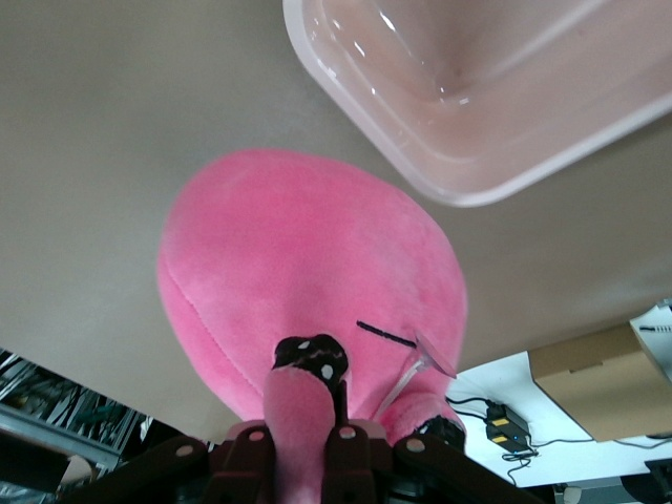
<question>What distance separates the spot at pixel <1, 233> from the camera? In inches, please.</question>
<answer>25.6</answer>
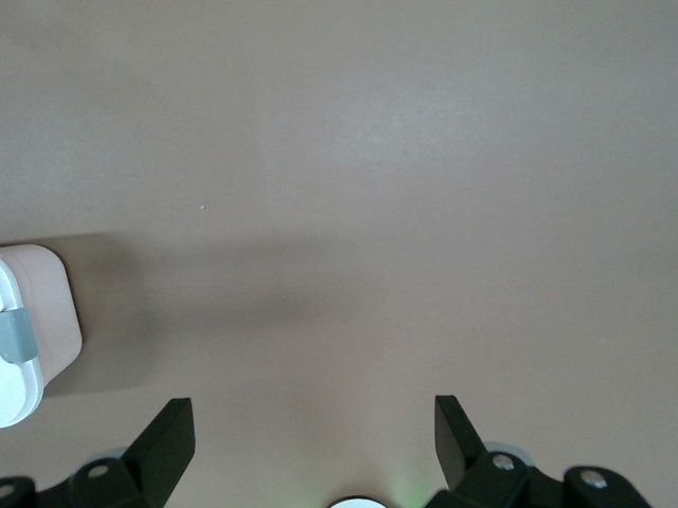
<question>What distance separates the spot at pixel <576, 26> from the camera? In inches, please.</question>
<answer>21.9</answer>
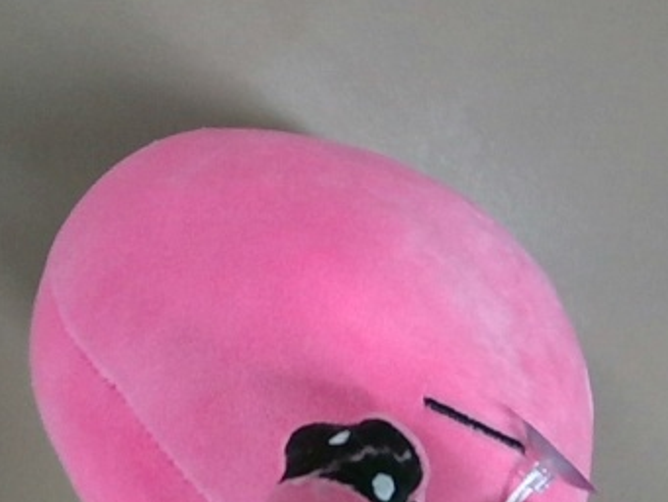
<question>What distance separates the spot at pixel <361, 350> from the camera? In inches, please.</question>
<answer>7.8</answer>
